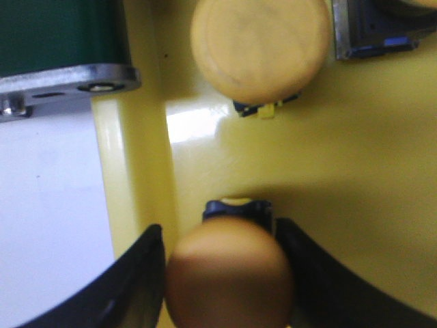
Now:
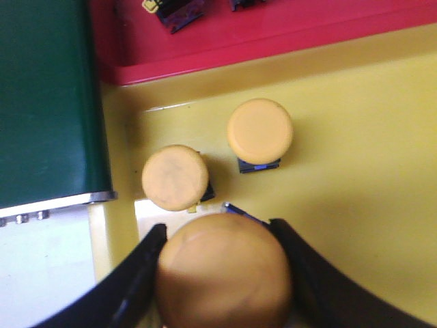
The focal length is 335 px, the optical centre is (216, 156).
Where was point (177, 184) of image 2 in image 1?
[267, 47]
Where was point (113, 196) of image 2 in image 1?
[132, 76]
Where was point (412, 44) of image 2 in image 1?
out of view
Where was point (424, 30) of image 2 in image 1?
out of view
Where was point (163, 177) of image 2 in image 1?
[237, 30]
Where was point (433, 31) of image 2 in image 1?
out of view
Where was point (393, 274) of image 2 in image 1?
out of view
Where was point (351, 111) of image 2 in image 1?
out of view
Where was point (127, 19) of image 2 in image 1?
out of view
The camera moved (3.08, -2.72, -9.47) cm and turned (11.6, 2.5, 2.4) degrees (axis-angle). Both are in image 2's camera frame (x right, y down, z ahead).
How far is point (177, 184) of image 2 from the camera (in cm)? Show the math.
Same point in image 1: (267, 47)
Lens distortion: small
Corrected for the turn = (267, 47) rotated by (-11.6, -2.5, -2.4) degrees = (247, 117)
Parallax in x = 247 - 177 = 70 px
Pixels from centre = 247 - 216 = 31 px
Depth = (focal length * move right - pixels from centre * move ahead) / parallax = (335 * 3.08 - 31 * (-9.47)) / 70 = (1031.8 - (-293.57)) / 70 = 1325.37 / 70 = 18.9 cm
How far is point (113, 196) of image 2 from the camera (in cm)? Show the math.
Same point in image 1: (132, 76)
Lens distortion: small
Corrected for the turn = (132, 76) rotated by (-11.6, -2.5, -2.4) degrees = (117, 149)
Parallax in y = 149 - 196 = -47 px
Pixels from centre = 149 - 156 = -7 px
Depth = (focal length * move down - pixels from centre * move ahead) / parallax = (335 * (-2.72) - (-7) * (-9.47)) / (-47) = (-911.2 - 66.29) / (-47) = -977.49 / (-47) = 20.8 cm
